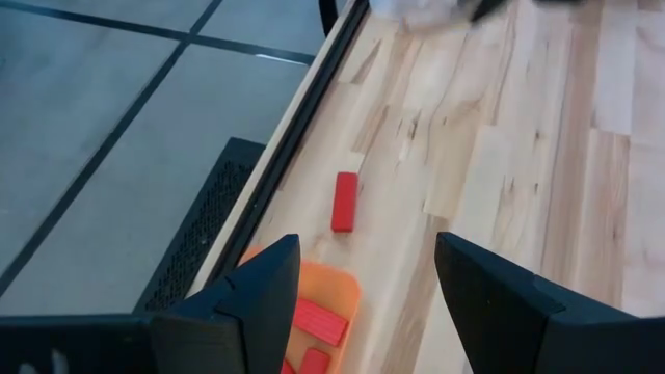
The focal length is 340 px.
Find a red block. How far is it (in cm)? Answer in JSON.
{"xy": [347, 178], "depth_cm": 42.8}
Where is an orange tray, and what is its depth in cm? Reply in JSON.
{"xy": [328, 287], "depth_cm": 37.5}
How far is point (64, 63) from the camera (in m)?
2.04
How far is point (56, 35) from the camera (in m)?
2.20
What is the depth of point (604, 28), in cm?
49.8
